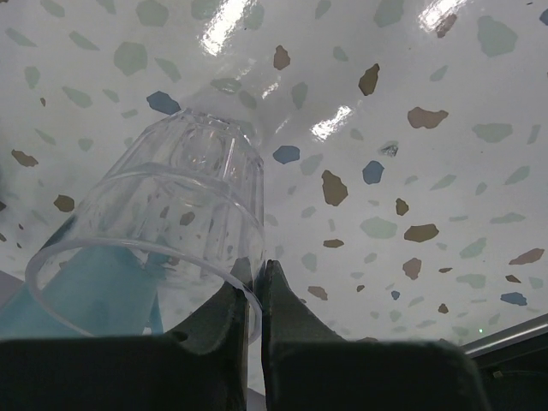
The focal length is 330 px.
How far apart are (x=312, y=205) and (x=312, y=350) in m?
0.18

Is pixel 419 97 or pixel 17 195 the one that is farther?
pixel 17 195

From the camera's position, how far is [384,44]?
0.15 metres

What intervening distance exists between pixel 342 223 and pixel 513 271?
0.407ft

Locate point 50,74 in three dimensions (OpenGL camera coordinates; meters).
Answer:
(-0.126, 0.074, -0.182)

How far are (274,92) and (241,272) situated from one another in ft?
0.34

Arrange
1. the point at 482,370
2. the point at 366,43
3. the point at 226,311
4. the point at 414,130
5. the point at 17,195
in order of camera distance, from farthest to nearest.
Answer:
the point at 482,370 → the point at 17,195 → the point at 414,130 → the point at 366,43 → the point at 226,311

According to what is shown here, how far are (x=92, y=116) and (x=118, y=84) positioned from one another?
29 mm

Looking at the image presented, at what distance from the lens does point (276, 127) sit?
0.607ft

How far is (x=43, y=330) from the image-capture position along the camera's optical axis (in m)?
0.17

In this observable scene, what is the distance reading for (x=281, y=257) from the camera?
9.78 inches

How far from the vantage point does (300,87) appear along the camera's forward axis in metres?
0.17

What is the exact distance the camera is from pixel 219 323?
0.08m

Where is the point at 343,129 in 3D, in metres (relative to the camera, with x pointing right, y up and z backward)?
(0.035, 0.043, -0.181)

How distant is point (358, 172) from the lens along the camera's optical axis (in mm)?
196

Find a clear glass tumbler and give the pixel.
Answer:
(171, 223)

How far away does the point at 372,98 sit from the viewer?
16.8cm

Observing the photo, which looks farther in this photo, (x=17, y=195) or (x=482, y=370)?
(x=482, y=370)
